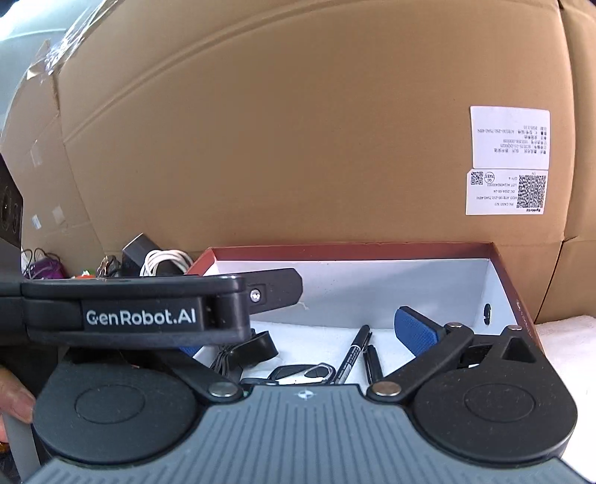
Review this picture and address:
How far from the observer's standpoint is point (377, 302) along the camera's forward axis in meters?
0.274

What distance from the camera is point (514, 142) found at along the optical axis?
0.165 meters

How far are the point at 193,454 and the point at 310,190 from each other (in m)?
0.225

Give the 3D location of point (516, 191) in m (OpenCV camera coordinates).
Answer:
(0.177, -0.042, 0.182)

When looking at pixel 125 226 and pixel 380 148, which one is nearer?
pixel 380 148

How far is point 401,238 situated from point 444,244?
0.040m

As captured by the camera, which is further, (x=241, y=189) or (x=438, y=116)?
(x=241, y=189)

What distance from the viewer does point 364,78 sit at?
0.181m

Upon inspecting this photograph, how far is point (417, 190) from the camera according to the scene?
0.213 m

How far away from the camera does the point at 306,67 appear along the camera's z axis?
0.189 metres

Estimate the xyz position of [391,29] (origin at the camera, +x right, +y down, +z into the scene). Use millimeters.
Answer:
(63, -155, 154)

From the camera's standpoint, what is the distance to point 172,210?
1.017 feet

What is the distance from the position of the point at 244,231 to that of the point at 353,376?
18.4 centimetres

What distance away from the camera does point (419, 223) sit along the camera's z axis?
228 millimetres

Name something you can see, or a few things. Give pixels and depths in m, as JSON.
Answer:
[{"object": "key fob", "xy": [293, 369], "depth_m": 0.246}, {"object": "marker", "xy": [354, 354], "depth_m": 0.255}, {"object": "red-rimmed white box", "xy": [499, 268], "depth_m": 0.189}, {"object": "strap", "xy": [257, 348], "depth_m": 0.262}]

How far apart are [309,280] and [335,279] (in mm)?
27

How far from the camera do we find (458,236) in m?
0.221
